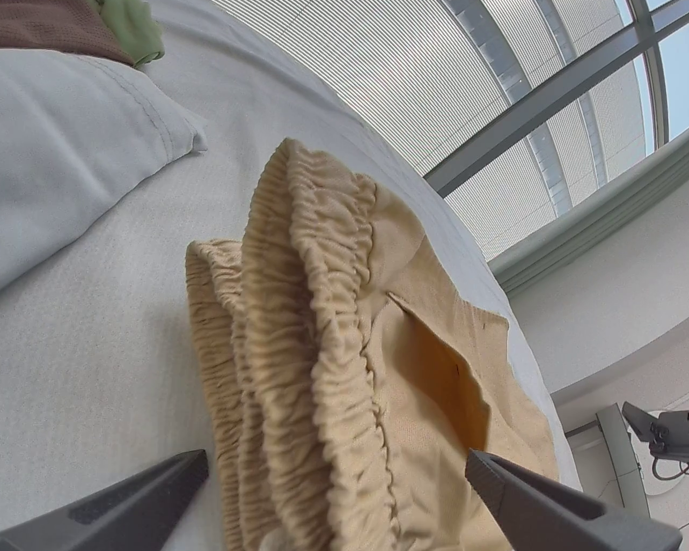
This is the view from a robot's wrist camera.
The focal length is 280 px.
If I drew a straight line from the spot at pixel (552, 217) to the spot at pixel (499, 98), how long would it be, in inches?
34 in
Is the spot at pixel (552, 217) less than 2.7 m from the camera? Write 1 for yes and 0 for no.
1
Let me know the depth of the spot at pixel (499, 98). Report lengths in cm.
116 cm
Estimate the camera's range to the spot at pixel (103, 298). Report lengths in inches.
3 in
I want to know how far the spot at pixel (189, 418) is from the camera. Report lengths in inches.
3 in
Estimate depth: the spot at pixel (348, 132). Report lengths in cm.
51 cm
